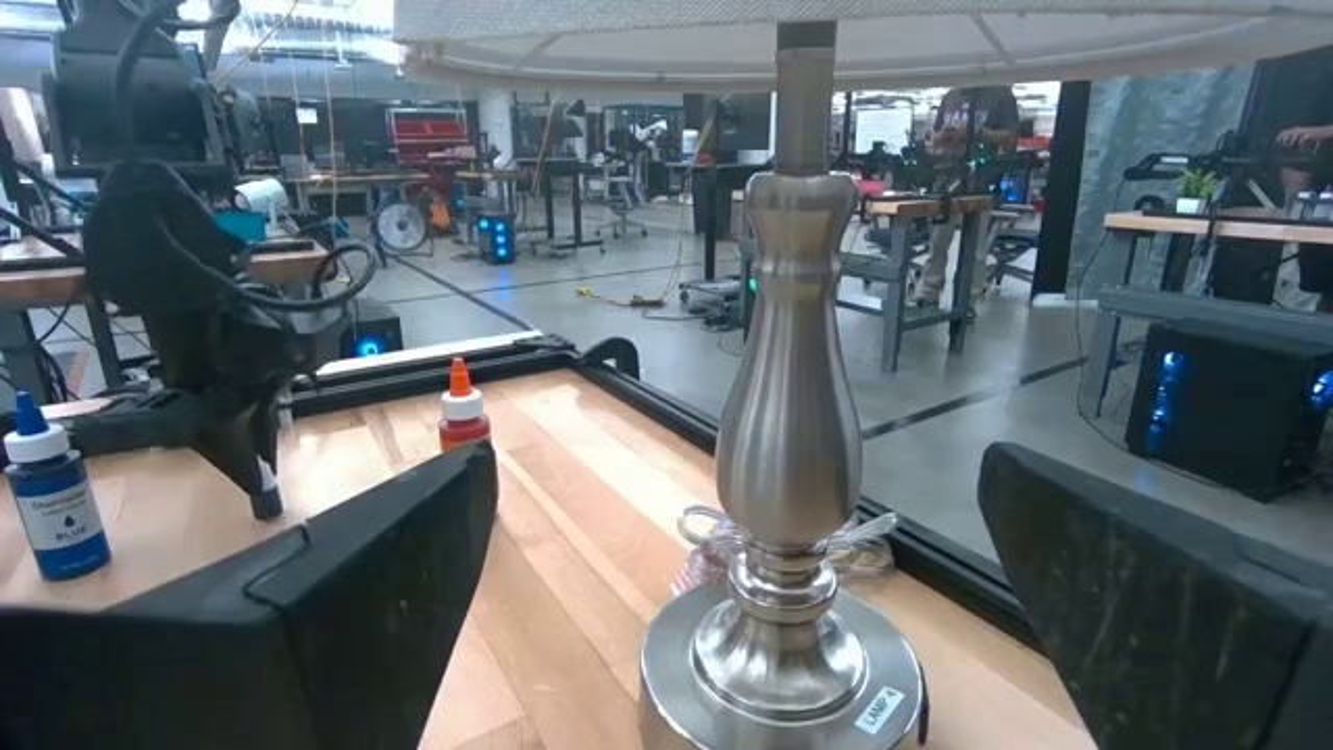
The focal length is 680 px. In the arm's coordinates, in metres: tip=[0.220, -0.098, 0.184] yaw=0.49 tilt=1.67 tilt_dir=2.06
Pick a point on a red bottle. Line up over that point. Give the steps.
Red bottle: pixel (465, 426)
Going straight down, the gripper lands: below the picture
Offset right in the picture ~ -0.149 m
Offset up in the picture ~ 0.337 m
Picture right, in the arm's axes = (cos(yaw), sin(yaw)) = (cos(0.49), sin(0.49)) = (0.882, 0.471)
Picture up, in the arm's axes = (-sin(yaw), cos(yaw)) = (-0.471, 0.882)
Move = offset right * picture right + offset up * picture up = -0.149 * (0.882, 0.471) + 0.337 * (-0.471, 0.882) = (-0.290, 0.227) m
Target = tip + move = (0.220, -0.098) + (-0.290, 0.227) = (-0.070, 0.129) m
Length of the move = sqrt((-0.290)**2 + 0.227**2) = 0.368 m
Lined up before the move (within 0.02 m)? 0.368 >= 0.02, so no
